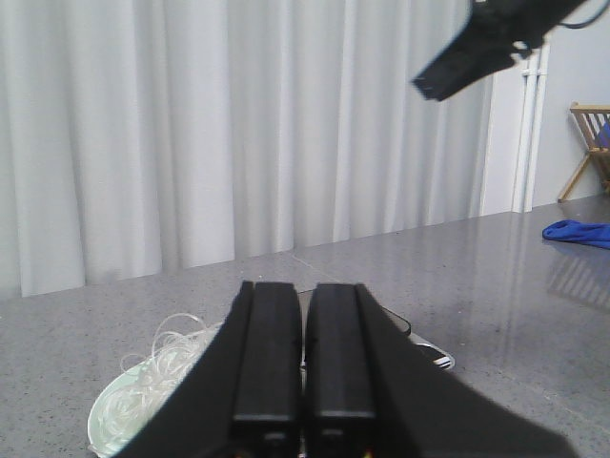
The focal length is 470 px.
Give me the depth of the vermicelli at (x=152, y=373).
Close to 0.392 meters.
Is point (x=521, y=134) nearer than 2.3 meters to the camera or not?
yes
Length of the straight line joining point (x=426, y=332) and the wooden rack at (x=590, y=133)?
About 1.074 meters apart.
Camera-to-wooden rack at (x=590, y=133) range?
Somewhere near 1.336 meters.
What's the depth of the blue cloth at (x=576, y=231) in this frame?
Estimated at 0.979 meters.
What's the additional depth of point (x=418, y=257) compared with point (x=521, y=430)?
0.790 meters.
